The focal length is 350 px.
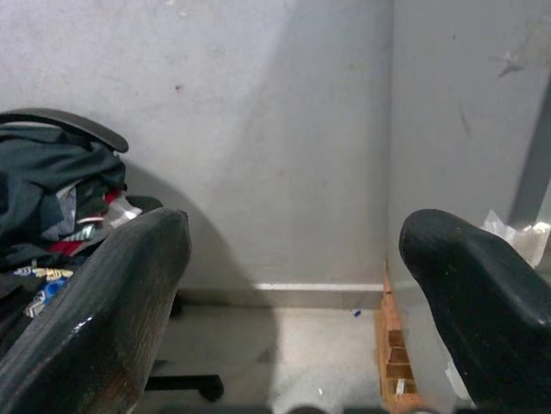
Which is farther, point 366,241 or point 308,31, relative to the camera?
point 366,241

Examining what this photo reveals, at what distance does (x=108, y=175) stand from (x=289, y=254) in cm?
46.7

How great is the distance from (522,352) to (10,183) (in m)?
0.662

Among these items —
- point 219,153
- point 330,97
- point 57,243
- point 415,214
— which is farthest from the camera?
point 219,153

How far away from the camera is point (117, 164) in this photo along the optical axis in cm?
65.8

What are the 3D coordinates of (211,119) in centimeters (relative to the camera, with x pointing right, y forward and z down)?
(-13.2, 71.9, -18.3)

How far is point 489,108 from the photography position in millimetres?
243

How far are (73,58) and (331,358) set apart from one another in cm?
89.1

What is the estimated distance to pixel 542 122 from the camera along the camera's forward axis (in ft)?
0.656

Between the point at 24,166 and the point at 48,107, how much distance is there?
263mm

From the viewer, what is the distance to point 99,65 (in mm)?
684

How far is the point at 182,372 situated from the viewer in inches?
35.44

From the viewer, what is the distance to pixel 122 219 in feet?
2.126

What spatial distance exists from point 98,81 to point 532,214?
2.491 feet

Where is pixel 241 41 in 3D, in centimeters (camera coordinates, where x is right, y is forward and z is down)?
(-6.0, 62.1, -29.9)

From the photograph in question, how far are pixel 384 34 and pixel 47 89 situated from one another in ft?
2.244

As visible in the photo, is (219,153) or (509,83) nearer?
(509,83)

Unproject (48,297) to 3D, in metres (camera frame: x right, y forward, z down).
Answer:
(-0.308, 0.469, 0.122)

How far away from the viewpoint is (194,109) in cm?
71.1

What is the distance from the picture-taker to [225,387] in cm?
85.5

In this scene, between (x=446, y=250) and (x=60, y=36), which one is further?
(x=60, y=36)

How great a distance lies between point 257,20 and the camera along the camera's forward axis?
23.48 inches

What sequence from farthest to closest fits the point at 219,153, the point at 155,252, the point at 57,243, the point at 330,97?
1. the point at 219,153
2. the point at 330,97
3. the point at 57,243
4. the point at 155,252
